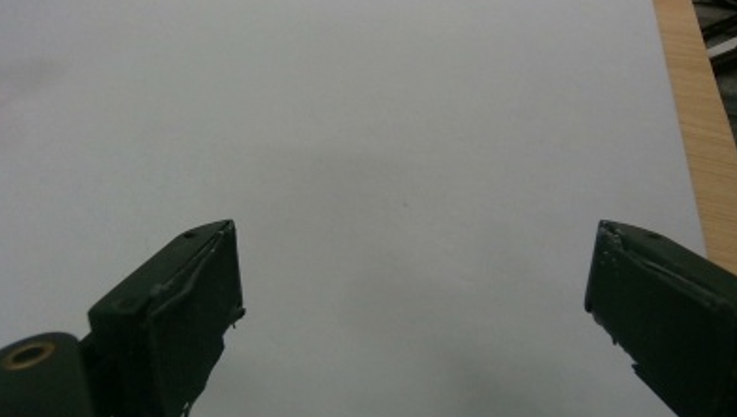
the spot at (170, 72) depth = 0.216 m
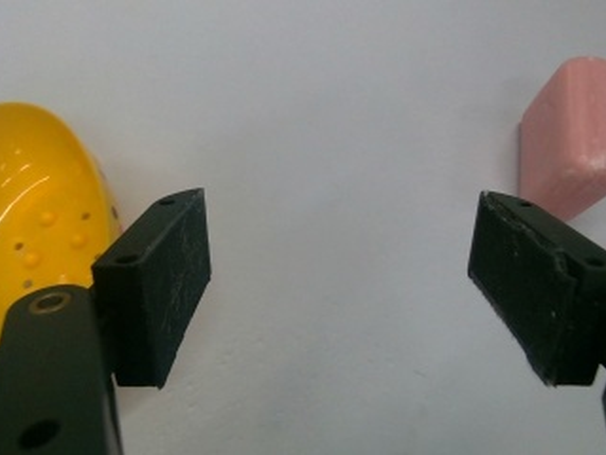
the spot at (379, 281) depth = 0.212 m
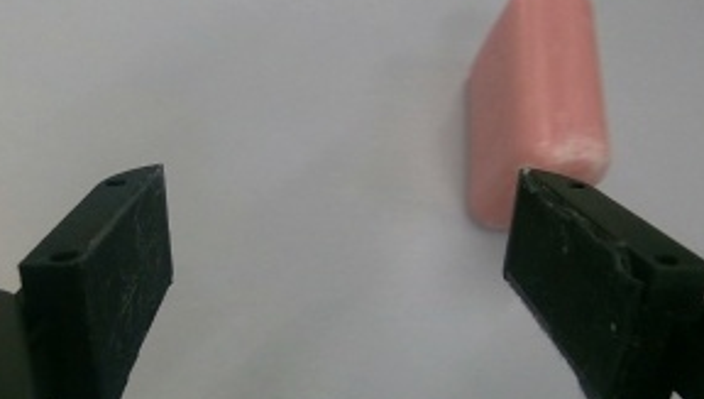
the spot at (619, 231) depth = 0.085 m
